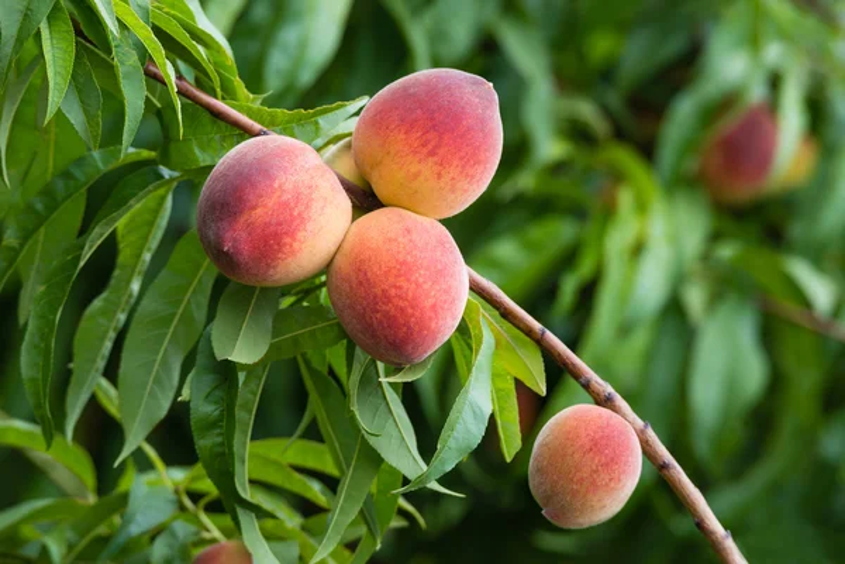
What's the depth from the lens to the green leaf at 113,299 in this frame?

79.1 cm

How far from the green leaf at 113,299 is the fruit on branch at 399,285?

18.4 cm

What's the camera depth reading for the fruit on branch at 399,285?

66.2 cm

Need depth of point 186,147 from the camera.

74.6 cm

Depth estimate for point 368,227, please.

67.9 cm

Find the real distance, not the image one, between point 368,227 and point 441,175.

3.7 cm

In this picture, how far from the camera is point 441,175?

69.0 cm

